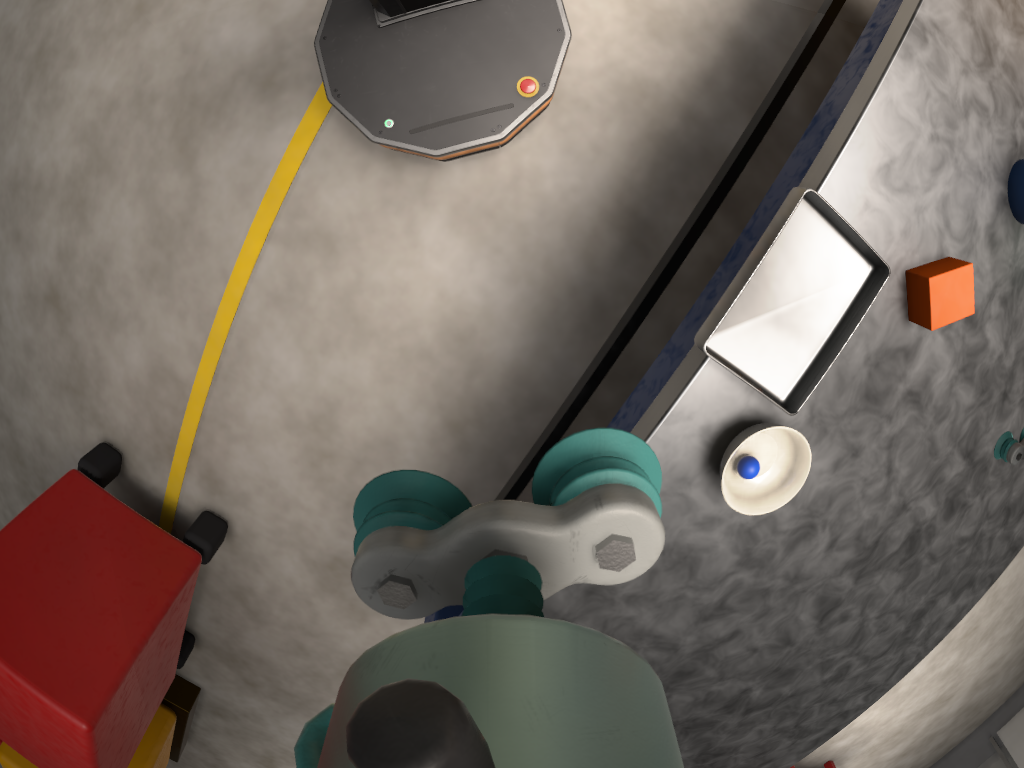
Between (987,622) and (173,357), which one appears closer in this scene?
(173,357)

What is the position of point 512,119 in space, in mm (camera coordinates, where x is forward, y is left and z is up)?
(1018, -1, 559)

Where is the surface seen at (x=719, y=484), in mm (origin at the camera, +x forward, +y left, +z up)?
(637, -268, -130)

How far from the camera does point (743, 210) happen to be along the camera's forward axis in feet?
4.343

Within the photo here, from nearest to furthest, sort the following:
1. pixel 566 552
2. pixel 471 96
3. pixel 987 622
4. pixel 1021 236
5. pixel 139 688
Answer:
pixel 566 552 → pixel 1021 236 → pixel 471 96 → pixel 139 688 → pixel 987 622

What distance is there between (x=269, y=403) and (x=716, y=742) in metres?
1.527

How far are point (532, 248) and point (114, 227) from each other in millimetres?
1340

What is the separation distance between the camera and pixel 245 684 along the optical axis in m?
2.072

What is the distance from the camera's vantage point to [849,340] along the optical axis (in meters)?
0.567

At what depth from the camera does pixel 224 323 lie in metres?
1.426

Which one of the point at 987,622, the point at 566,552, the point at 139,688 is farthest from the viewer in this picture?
the point at 987,622

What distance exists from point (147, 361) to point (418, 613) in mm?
1815

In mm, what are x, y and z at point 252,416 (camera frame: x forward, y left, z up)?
(1542, 829, -104)

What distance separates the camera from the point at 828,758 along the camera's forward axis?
2524 mm

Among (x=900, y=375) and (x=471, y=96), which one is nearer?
(x=900, y=375)

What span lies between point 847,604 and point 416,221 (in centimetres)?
131.9

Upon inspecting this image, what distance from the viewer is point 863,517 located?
0.668 meters

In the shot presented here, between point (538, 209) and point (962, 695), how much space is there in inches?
178.17

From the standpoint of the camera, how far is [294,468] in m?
1.610

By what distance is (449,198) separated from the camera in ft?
4.324

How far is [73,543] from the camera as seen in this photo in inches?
46.04

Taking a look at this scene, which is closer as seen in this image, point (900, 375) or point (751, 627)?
point (900, 375)

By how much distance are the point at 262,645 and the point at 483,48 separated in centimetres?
235.1
